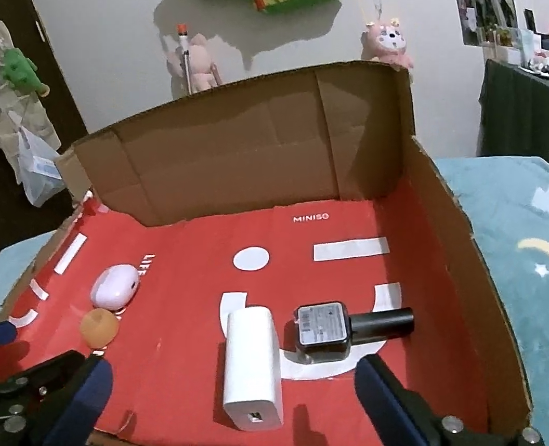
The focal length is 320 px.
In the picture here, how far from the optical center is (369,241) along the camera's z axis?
0.271 meters

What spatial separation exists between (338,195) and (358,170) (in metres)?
0.035

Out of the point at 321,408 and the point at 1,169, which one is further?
the point at 1,169

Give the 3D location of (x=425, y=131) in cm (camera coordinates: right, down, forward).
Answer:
(64.0, -40.0, 121.0)

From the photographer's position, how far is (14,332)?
0.183 metres

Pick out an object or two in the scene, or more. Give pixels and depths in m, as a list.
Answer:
- red paper (180,325): 0.231 m
- cardboard box (471,241): 0.142 m
- dark nail polish bottle (323,331): 0.180 m
- white charger (251,366): 0.143 m

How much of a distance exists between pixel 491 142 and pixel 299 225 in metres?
1.252

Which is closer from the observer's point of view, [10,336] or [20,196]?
[10,336]

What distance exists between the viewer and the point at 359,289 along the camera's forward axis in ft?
0.752

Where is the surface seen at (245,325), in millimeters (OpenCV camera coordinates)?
(-15, 55, 164)

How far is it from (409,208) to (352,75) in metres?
0.125

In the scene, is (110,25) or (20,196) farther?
(110,25)

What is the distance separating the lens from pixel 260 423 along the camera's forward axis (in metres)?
0.146

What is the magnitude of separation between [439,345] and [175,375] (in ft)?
0.571

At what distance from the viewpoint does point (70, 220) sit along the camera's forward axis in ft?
0.992

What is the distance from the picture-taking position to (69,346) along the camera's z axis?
22.8 centimetres

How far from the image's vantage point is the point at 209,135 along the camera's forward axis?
0.302 meters

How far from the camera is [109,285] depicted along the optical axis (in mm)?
256
